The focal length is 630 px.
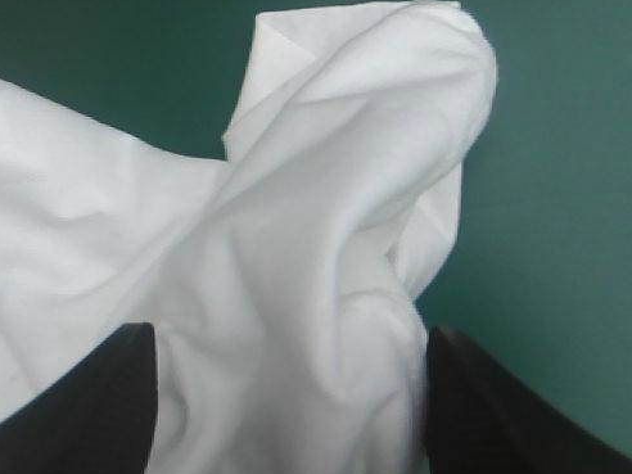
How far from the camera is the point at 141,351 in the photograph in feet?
0.354

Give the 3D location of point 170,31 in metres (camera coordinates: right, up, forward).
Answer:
(-0.056, 0.079, 0.238)

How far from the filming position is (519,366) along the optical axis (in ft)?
0.701

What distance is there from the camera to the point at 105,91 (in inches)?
9.53

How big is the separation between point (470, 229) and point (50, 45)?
177mm

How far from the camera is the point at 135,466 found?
0.109m

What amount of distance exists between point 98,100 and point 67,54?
0.078ft

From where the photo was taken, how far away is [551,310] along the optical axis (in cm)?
21.3

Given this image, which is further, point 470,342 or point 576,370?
point 576,370

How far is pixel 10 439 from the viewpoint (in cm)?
7.9

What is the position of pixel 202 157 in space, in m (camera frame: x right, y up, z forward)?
(-0.042, 0.030, 0.234)

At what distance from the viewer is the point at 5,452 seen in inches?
2.97

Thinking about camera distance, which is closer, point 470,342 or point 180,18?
point 470,342

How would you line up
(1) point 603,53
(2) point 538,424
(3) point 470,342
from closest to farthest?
(2) point 538,424, (3) point 470,342, (1) point 603,53

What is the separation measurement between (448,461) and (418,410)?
0.015 m

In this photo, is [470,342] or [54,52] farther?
[54,52]

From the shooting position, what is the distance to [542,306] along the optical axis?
213 mm

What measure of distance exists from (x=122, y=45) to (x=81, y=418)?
0.190m

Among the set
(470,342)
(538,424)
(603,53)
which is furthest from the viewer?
(603,53)

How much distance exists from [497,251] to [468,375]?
0.400 feet

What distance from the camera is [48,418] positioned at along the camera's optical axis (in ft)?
0.275

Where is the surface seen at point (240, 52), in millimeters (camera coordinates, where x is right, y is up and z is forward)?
(-28, 69, 233)
